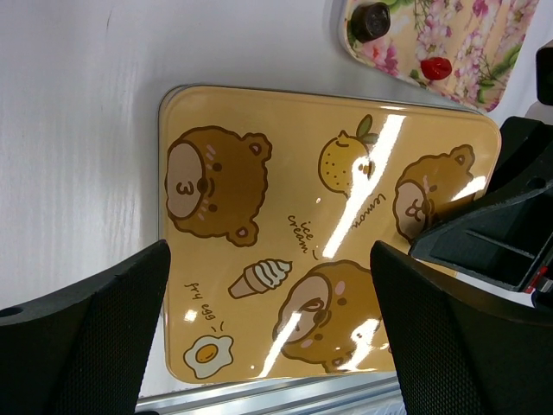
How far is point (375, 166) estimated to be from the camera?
0.585 ft

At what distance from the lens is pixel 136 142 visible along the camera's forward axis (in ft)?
0.698

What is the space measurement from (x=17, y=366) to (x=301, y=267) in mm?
145

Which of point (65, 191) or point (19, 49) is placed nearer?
point (19, 49)

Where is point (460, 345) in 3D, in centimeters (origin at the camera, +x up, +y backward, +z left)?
(-3.2, -8.0, -4.4)

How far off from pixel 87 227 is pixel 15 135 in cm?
6.5

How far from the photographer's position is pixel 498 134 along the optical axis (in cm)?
18.7

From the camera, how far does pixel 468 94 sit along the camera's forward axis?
0.336 meters

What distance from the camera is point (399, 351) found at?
0.117 metres

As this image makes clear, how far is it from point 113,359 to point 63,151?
0.486 feet

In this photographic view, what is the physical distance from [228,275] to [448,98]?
277 millimetres

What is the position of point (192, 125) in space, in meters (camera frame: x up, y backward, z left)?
(0.038, -0.156, 0.039)

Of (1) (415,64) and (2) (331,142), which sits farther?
(1) (415,64)

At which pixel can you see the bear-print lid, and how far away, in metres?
(286, 199), 0.176 metres

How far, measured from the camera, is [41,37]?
0.577ft

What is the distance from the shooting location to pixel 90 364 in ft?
0.276

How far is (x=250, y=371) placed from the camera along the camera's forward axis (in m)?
0.215

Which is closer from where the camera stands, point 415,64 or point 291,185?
point 291,185
